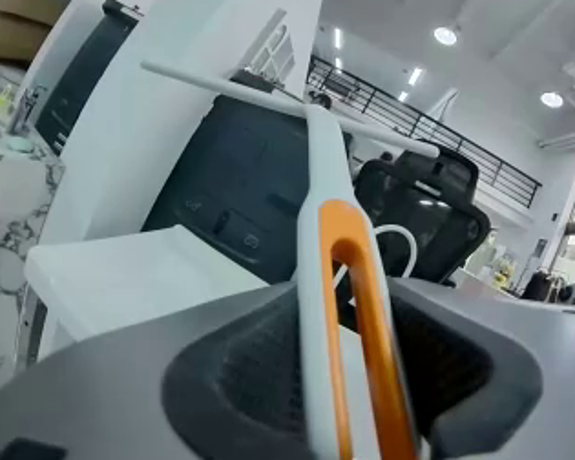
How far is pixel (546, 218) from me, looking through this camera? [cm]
It's about 467.6cm away.
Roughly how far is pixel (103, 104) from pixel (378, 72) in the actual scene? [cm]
Somewhere around 641.2cm.
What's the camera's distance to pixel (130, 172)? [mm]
698mm.
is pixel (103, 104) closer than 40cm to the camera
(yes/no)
No.
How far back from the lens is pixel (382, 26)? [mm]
Looks like 4911mm.
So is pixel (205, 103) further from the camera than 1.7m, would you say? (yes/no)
No.
